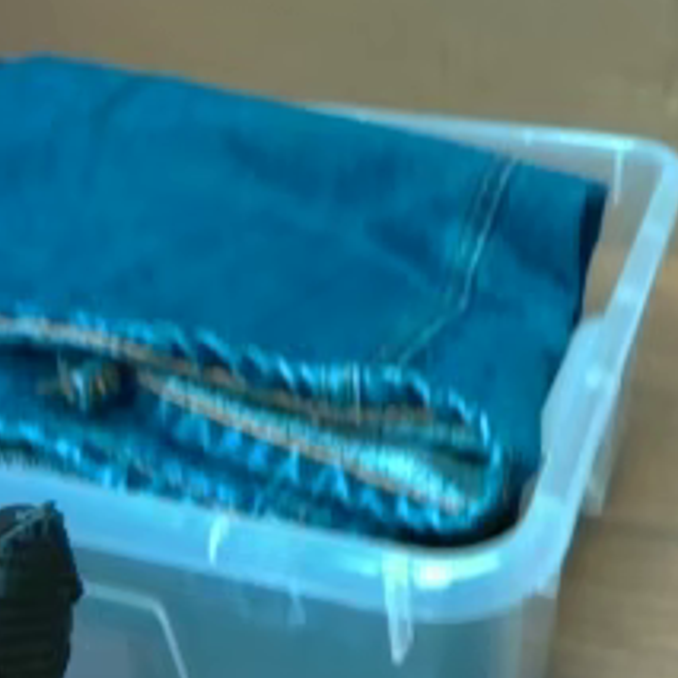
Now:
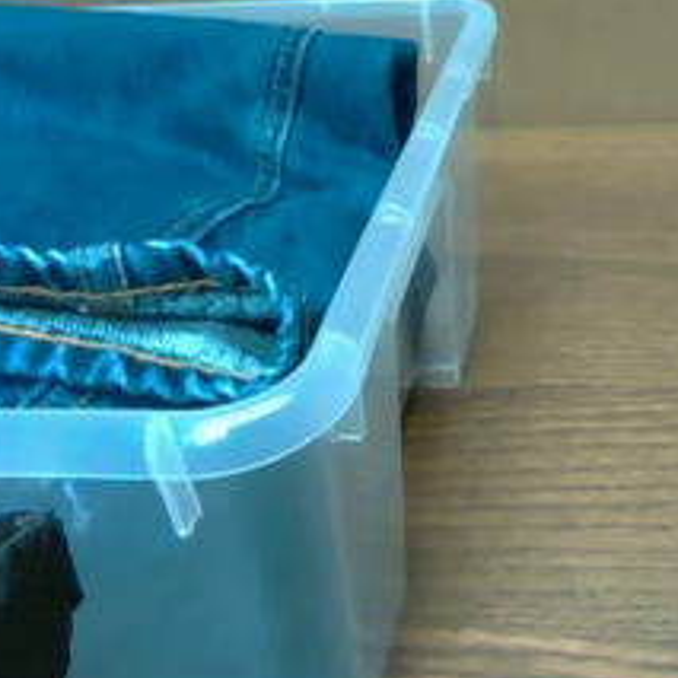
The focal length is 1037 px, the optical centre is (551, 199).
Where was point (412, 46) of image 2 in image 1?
[603, 188]
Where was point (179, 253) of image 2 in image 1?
[408, 385]
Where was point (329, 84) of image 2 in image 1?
[524, 213]
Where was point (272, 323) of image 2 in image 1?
[475, 459]
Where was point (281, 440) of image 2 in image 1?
[492, 597]
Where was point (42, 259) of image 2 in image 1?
[293, 373]
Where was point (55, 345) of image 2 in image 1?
[290, 451]
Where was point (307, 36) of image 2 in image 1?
[510, 166]
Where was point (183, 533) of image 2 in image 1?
[396, 660]
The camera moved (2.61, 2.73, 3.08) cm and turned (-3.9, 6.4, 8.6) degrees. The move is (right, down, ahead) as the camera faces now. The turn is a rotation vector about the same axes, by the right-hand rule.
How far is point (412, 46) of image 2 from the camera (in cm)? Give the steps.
Same point in image 1: (603, 188)
Lens distortion: small
With the camera's turn undone = (603, 188) rotated by (3.9, -6.4, -8.6) degrees = (480, 118)
Disparity in y = 118 - 46 = 72 px
Pixels from centre = 118 - 199 = -81 px
Depth = (focal length * move down - pixels from centre * move ahead) / disparity = (1037 * 2.73 - (-81) * 3.08) / 72 = (2831.01 - (-249.48)) / 72 = 3080.49 / 72 = 42.8 cm
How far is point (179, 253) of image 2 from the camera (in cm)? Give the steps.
Same point in image 1: (408, 385)
Lens distortion: small
With the camera's turn undone = (408, 385) rotated by (3.9, -6.4, -8.6) degrees = (315, 344)
Disparity in x = 315 - 179 = 136 px
Pixels from centre = 315 - 551 = -236 px
Depth = (focal length * move right - pixels from centre * move ahead) / disparity = (1037 * 2.61 - (-236) * 3.08) / 136 = (2706.57 - (-726.88)) / 136 = 3433.45 / 136 = 25.2 cm
